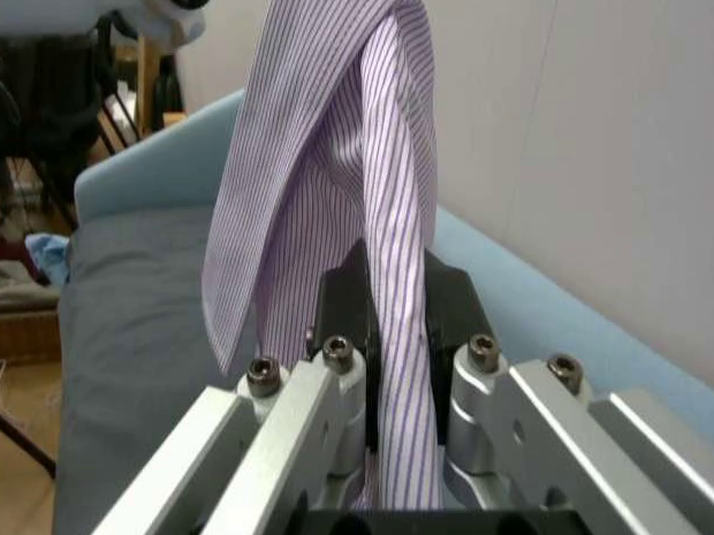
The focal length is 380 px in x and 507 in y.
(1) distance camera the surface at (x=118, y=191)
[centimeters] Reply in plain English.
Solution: The camera is 143.1 cm from the surface at (x=118, y=191).
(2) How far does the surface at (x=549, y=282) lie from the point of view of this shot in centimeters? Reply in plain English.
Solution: Approximately 61.1 cm.
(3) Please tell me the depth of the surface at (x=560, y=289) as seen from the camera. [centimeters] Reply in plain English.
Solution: 59.9 cm from the camera.
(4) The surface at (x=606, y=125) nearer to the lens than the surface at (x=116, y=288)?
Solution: Yep
